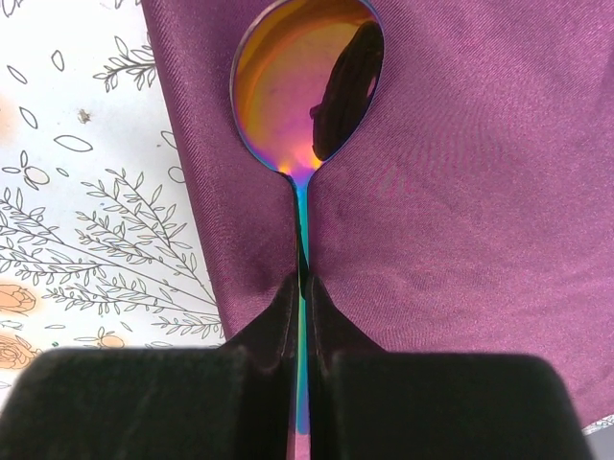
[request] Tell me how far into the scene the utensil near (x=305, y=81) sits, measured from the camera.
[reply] 100 mm
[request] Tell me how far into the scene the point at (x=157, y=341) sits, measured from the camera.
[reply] 173 mm
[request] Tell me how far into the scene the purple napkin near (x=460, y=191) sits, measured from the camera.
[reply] 131 mm
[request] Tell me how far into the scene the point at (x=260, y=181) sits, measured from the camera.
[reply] 121 mm
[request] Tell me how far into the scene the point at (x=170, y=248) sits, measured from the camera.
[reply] 141 mm
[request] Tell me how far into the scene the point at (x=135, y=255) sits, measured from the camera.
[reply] 143 mm
